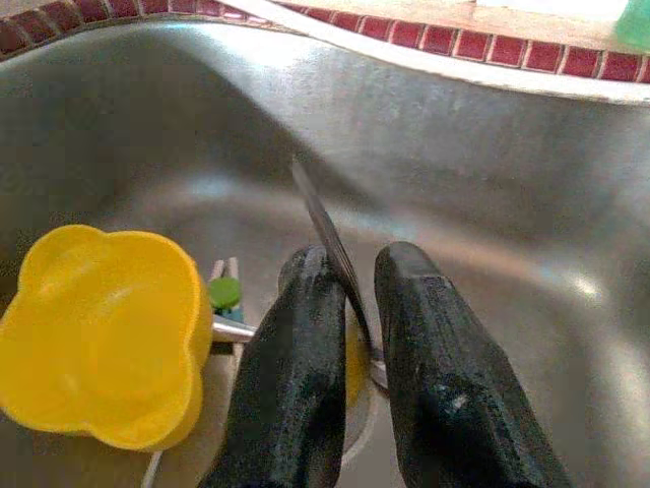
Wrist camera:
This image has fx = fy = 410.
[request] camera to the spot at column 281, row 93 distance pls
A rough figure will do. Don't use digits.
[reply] Twenty-seven centimetres
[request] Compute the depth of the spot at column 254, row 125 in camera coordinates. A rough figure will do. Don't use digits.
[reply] Thirty centimetres
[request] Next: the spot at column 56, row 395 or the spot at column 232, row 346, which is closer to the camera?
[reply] The spot at column 56, row 395
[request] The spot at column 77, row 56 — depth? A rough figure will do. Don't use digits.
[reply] Twenty-five centimetres
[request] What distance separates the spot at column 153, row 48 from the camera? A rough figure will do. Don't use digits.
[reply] Twenty-seven centimetres
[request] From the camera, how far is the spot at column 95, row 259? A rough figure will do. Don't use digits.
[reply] Twenty-four centimetres
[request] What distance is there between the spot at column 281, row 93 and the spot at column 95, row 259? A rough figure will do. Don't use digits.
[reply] Sixteen centimetres
